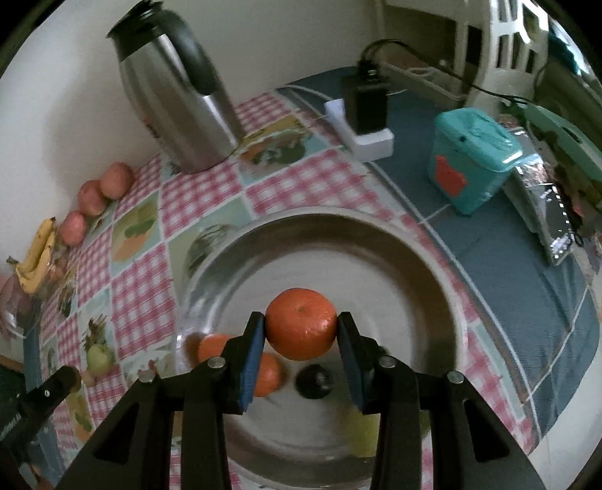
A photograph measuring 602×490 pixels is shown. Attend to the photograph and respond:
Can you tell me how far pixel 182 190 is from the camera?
0.297 m

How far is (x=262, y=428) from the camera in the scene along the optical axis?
14.7 cm

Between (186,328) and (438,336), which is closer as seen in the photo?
(438,336)

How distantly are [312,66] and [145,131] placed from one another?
1.161ft

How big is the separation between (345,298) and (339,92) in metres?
0.343

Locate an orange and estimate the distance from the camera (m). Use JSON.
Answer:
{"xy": [300, 323], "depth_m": 0.106}

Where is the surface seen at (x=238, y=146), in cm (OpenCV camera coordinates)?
(-9.1, -14.6, 31.6)

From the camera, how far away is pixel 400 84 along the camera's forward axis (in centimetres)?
33.4

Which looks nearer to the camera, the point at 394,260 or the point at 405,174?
the point at 394,260

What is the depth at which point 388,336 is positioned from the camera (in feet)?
0.540

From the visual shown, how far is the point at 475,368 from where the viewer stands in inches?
5.17

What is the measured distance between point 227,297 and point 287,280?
5.8cm

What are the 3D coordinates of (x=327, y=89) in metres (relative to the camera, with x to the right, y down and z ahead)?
(0.048, -0.278, 0.351)

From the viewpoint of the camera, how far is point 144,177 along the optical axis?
35.4cm

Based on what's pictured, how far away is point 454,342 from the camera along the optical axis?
125mm

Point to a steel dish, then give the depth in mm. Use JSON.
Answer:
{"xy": [432, 263], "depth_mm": 152}

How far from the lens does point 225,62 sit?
0.311 m

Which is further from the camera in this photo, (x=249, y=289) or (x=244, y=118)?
(x=244, y=118)

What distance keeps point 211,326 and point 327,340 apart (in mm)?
128
